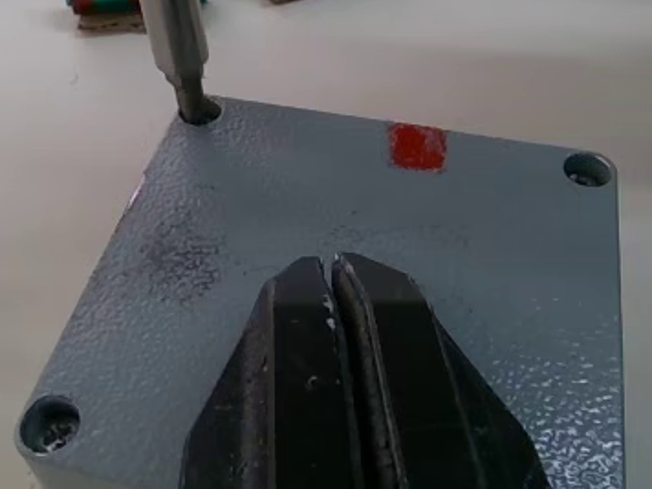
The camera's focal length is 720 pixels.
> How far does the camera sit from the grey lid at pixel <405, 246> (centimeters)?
11.5cm
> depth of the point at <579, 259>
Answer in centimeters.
11.4cm
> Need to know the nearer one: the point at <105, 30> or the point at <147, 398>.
the point at <147, 398>
